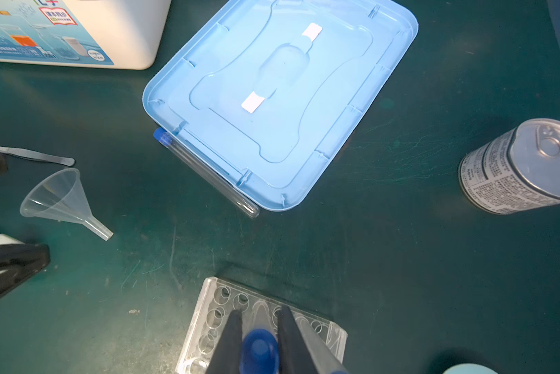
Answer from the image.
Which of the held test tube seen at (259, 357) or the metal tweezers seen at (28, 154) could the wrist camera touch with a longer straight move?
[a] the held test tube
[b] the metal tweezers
b

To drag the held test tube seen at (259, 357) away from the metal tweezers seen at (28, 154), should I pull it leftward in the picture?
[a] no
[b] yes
a

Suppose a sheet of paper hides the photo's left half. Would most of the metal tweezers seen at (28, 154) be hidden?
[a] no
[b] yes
b

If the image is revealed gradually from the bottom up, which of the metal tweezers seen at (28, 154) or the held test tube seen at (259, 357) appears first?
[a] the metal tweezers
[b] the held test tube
b

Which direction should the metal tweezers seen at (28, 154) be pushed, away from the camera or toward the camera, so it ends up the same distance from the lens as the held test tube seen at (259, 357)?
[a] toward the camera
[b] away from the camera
a

